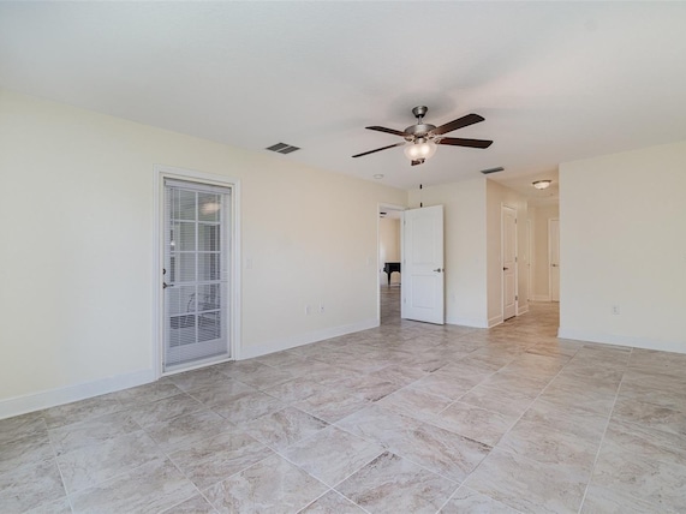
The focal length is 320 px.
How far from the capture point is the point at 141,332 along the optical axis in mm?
3192

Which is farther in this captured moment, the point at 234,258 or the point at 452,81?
the point at 234,258

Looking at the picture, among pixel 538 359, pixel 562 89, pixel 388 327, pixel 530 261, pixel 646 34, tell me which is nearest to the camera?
pixel 646 34

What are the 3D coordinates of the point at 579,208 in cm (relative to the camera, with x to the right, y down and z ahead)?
(338, -69, 460)

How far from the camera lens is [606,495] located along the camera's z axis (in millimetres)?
1619

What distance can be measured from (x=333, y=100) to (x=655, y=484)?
10.6ft

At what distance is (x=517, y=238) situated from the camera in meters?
6.56

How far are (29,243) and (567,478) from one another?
4.10m

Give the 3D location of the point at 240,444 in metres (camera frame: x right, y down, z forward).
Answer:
(-0.66, 1.22, 2.10)

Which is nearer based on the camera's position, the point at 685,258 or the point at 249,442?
the point at 249,442

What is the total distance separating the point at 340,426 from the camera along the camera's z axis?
2310 millimetres

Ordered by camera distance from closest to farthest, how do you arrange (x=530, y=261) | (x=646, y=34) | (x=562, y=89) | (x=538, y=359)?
(x=646, y=34)
(x=562, y=89)
(x=538, y=359)
(x=530, y=261)

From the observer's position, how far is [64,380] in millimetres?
2772

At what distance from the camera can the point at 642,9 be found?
5.79 feet

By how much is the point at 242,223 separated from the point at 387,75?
2387 mm

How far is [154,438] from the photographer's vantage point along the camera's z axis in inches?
86.1

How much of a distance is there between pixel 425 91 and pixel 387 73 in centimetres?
41

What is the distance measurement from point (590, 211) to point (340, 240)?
141 inches

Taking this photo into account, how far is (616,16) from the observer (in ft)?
5.93

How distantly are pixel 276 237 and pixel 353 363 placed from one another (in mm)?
1879

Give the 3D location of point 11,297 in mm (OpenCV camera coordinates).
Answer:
(-2629, 320, 2564)

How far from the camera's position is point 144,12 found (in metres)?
1.78

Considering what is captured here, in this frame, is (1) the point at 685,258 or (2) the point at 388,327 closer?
(1) the point at 685,258
